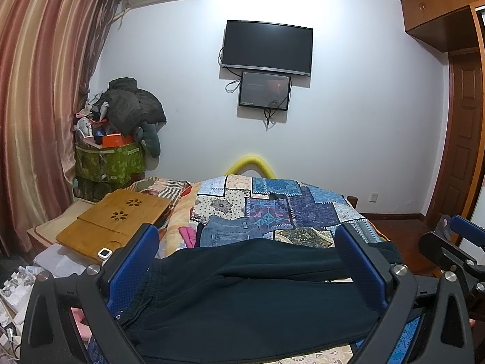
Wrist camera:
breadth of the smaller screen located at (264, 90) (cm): 40
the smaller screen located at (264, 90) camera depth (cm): 159
